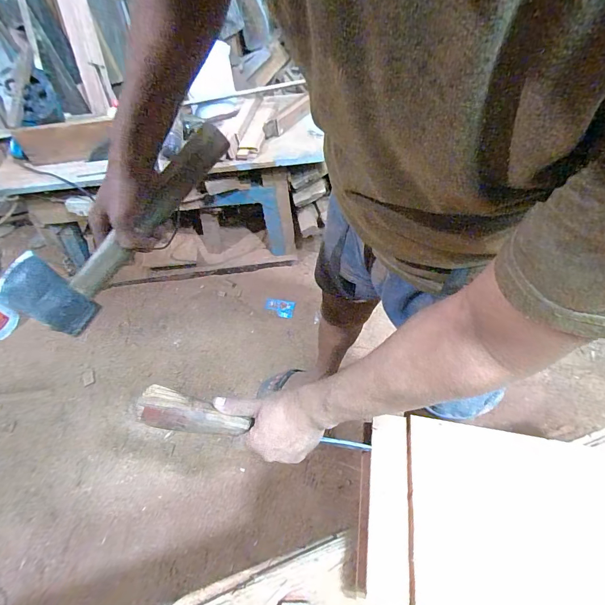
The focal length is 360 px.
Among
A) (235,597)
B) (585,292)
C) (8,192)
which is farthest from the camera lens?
(8,192)

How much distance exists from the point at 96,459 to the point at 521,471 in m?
1.174

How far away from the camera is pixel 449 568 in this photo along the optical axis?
472 millimetres

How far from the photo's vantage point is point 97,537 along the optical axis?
1.029 meters

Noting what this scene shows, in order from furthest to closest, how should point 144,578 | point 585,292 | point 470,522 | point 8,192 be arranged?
point 8,192 > point 144,578 > point 470,522 > point 585,292

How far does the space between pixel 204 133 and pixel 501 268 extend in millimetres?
1224

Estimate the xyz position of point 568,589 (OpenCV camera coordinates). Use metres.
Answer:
(0.344, 0.371, 0.460)

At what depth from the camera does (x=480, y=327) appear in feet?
0.890

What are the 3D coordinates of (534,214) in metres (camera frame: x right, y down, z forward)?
(0.129, -0.049, 0.198)

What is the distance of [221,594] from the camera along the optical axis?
17.81 inches

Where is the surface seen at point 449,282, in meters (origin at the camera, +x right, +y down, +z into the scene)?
(0.174, -0.023, 0.423)

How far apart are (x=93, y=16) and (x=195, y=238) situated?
102.1cm

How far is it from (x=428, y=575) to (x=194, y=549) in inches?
30.39

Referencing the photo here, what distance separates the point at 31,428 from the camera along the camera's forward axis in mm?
1199

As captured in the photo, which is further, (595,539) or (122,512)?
(122,512)

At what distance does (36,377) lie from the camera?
130.7 cm

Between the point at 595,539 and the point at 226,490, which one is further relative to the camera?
the point at 226,490

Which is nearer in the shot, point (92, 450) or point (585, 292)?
point (585, 292)

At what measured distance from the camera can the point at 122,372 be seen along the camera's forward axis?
1.295m

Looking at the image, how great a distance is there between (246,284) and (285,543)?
92.2 cm

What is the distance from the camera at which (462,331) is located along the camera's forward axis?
11.25 inches

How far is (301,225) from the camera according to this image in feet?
4.564

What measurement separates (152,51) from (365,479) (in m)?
2.001
